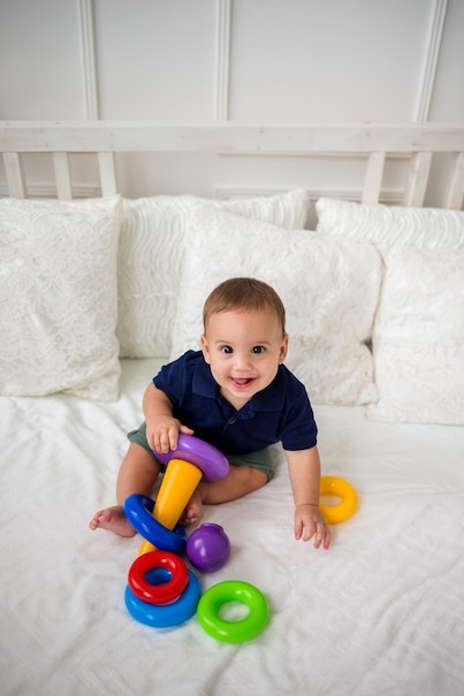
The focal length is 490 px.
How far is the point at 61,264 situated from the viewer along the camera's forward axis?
51.5 inches

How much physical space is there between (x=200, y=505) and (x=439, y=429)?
70 cm

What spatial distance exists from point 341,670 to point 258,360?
20.8 inches

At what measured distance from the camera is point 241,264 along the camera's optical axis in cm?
136

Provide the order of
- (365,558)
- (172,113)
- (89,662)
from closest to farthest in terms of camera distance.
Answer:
(89,662) < (365,558) < (172,113)

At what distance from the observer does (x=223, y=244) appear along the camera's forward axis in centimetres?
137

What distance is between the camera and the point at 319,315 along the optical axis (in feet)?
4.48

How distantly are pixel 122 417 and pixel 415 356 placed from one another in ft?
2.65

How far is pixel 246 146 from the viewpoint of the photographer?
150cm

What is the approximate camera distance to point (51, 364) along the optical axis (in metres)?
1.34

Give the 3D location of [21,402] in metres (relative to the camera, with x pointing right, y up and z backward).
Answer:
(-0.58, -0.15, -1.35)

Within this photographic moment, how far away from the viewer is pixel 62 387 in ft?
4.45

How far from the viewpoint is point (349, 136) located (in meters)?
1.48

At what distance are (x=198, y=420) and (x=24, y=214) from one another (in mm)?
740

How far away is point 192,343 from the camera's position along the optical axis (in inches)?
54.6

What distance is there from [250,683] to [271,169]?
1.48 meters

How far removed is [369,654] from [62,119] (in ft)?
5.59

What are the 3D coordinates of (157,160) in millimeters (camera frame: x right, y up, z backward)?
(-258, 646, -1692)

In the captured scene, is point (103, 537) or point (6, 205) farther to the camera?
point (6, 205)

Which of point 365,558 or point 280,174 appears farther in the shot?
point 280,174

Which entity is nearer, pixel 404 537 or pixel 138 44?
pixel 404 537

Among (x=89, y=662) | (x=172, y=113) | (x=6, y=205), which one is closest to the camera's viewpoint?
(x=89, y=662)

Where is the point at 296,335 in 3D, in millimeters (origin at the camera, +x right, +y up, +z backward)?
(178, 35, -1362)
